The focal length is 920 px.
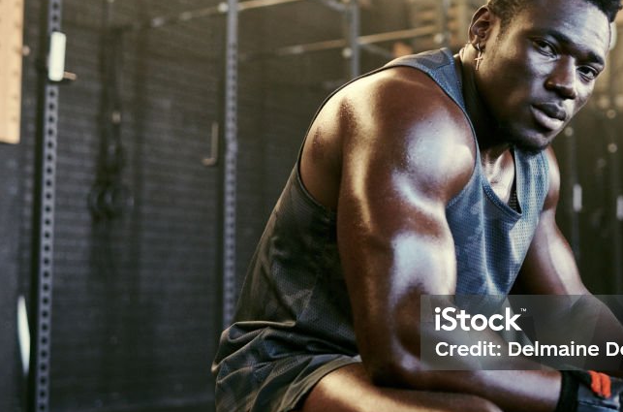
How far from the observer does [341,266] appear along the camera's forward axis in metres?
1.33

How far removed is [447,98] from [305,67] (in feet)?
19.6

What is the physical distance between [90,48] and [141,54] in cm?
39

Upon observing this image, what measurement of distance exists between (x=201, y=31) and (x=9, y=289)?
247 centimetres

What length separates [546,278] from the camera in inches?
64.6

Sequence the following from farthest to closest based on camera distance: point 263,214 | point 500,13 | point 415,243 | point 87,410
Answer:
point 263,214 > point 87,410 > point 500,13 > point 415,243

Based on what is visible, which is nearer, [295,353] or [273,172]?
[295,353]

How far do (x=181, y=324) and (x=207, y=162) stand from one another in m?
2.10

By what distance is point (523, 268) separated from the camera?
1651 millimetres

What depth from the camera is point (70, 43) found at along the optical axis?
5350 mm

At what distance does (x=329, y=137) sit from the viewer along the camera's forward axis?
1337mm

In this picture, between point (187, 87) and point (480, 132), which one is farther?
point (187, 87)

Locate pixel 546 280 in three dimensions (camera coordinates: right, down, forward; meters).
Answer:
(0.42, 0.13, 1.64)

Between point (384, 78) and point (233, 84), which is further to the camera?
point (233, 84)

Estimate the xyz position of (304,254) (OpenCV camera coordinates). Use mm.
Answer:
(-10, 73, 1388)

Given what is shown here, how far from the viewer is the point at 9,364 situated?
14.8ft

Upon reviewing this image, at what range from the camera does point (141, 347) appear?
224 inches

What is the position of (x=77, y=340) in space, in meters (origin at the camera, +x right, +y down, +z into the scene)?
(-1.34, 0.77, 5.24)

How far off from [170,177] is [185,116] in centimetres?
44

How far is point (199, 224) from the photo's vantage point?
617 cm

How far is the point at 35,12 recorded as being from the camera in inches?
204

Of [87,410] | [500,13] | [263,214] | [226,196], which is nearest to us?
[500,13]

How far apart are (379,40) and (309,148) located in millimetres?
5864
